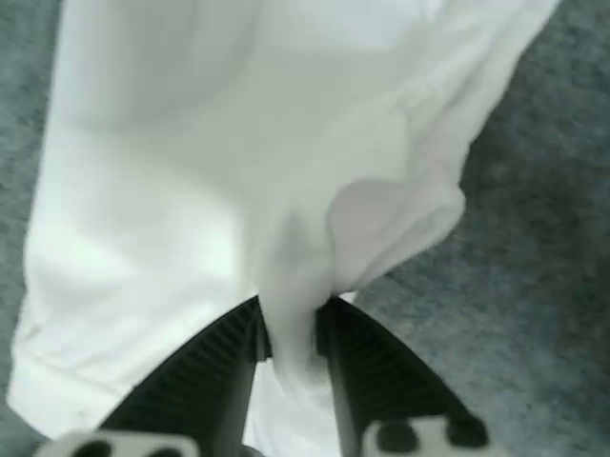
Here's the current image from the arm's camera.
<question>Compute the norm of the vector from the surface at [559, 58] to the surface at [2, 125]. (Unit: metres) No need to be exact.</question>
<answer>0.20</answer>
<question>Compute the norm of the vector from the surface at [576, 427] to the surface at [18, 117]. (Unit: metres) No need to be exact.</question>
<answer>0.25</answer>
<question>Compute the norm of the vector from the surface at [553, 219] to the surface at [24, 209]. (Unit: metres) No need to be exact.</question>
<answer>0.20</answer>
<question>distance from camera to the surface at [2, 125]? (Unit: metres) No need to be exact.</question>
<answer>0.17</answer>
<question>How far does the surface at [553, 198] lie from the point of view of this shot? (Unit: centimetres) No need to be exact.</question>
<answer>15</answer>
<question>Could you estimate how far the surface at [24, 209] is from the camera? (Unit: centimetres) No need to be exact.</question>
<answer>18</answer>
